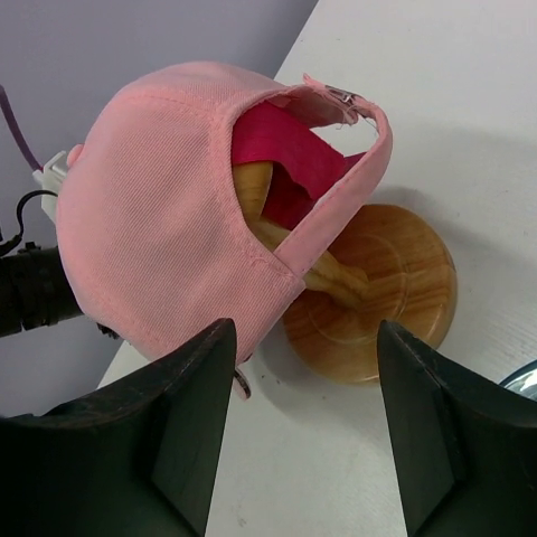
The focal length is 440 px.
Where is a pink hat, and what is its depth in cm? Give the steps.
Pixel: (163, 257)
Opposite edges: (111, 328), (283, 85)
Apparent size = √((283 - 111)² + (328 - 85)²) = 298 px
Actual size ≈ 13.6 cm
Depth = focal length × actual size / apparent size = 440 × 13.6 / 298 = 20.1 cm
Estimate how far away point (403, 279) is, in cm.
33.7
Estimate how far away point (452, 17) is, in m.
0.421
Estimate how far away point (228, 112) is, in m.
0.180
